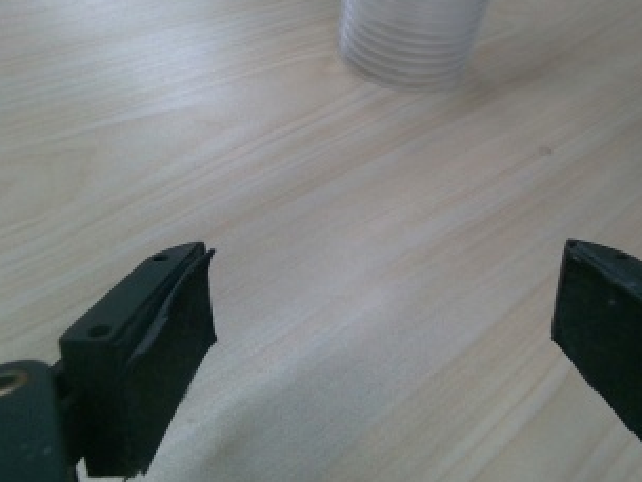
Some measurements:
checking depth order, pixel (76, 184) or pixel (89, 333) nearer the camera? pixel (89, 333)
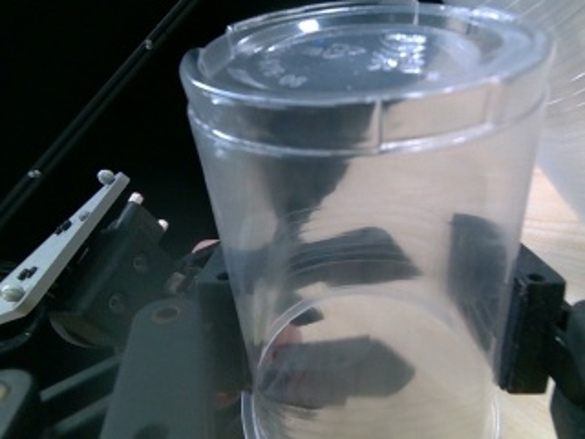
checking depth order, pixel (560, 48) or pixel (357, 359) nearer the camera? pixel (357, 359)
